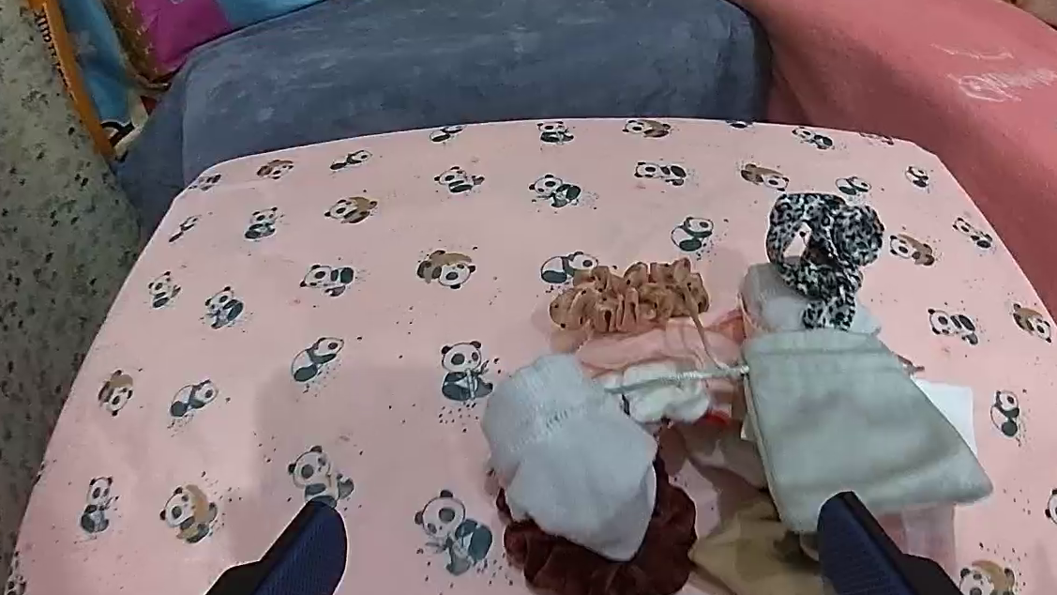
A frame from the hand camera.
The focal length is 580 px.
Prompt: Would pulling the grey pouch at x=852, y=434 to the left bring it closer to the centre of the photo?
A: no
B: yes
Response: B

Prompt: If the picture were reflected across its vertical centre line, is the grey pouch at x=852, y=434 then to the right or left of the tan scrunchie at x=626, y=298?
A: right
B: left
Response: B

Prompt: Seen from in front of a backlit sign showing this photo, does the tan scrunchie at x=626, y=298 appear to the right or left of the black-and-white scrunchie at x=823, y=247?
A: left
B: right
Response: A

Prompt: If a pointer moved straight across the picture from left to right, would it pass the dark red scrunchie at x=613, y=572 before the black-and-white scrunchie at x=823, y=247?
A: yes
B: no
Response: A

